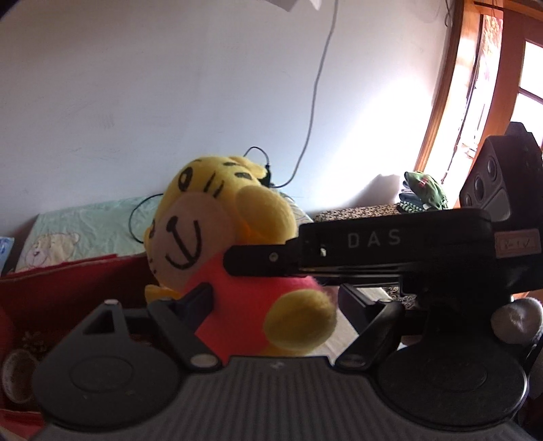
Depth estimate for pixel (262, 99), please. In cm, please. 63.9 cm
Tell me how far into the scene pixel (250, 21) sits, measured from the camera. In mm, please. 480 mm
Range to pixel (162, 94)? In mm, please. 488 mm
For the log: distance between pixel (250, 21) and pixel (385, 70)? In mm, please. 605 mm
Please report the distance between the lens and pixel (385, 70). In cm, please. 80.4 cm
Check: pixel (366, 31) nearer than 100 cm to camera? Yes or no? yes
